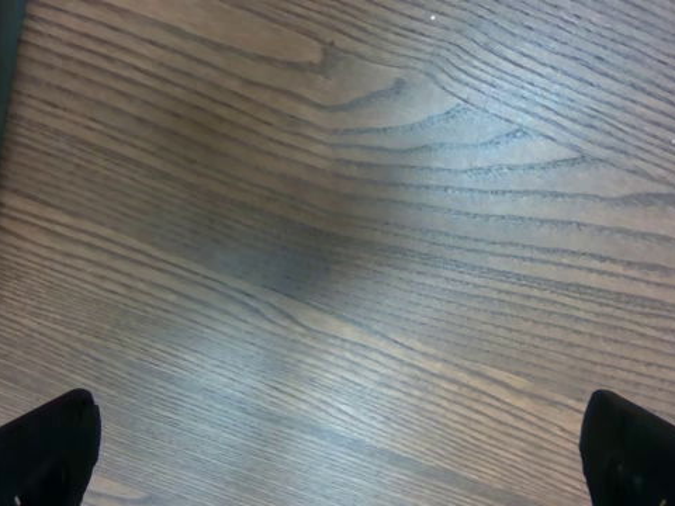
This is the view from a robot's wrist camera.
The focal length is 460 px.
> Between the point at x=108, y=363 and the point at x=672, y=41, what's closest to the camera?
the point at x=672, y=41
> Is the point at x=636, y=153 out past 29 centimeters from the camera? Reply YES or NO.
NO
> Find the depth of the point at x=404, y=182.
22.4 centimeters
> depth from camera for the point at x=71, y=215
23.4 centimeters
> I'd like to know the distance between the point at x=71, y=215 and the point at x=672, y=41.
29.8 centimeters
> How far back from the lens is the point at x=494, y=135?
21.6 centimeters
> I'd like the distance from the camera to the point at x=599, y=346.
24.6 centimeters
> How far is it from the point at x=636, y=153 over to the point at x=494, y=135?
6.8 centimeters
